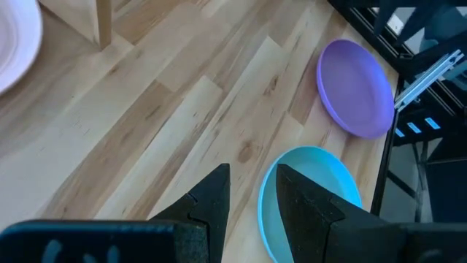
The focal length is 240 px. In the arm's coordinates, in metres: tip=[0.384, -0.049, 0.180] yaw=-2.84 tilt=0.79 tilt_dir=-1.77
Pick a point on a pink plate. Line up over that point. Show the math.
Pink plate: at (25, 44)
Going straight down, the gripper lands at: (172, 198)
Error right in the picture: about -0.160 m
Error up in the picture: about 0.142 m
Picture right, in the arm's axes = (cos(yaw), sin(yaw)) = (cos(-2.84), sin(-2.84)) = (-0.955, -0.297)
Picture up, in the arm's axes = (-sin(yaw), cos(yaw)) = (0.297, -0.955)
Move = error right * picture right + error up * picture up = -0.160 * (-0.955, -0.297) + 0.142 * (0.297, -0.955) = (0.195, -0.088) m
Target = tip + move = (0.384, -0.049) + (0.195, -0.088) = (0.579, -0.137) m
Length of the move = sqrt(0.195^2 + (-0.088)^2) = 0.214 m
Lined up before moving (within 0.02 m)? 0.214 >= 0.02, so no
